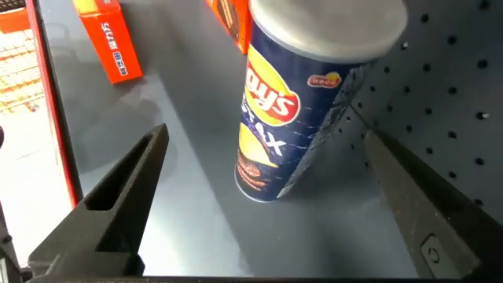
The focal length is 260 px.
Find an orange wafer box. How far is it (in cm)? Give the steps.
Location: (100, 12)
Opposite edges: (92, 43), (127, 31)
Apparent size = √((127 - 92)² + (43 - 31)²) = 37 px
Physical size ≈ 4.0 cm
Distance = focal length · physical size / apparent size = 260 · 4.0 / 37 = 28.1 cm
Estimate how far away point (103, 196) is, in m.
0.08
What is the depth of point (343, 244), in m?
0.27
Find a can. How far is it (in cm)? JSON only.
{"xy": [320, 39], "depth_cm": 10.6}
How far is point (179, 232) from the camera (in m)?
0.26
